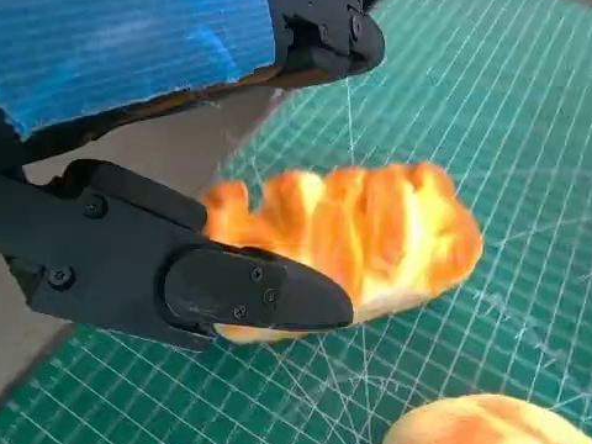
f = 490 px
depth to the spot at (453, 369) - 19 cm
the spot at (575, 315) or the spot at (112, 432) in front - the spot at (112, 432)
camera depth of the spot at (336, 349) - 19 cm
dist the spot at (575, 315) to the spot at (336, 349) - 10 cm
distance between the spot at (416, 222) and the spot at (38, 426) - 15 cm
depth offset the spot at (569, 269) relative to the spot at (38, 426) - 5 cm
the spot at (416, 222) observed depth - 17 cm
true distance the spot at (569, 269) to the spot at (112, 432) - 20 cm
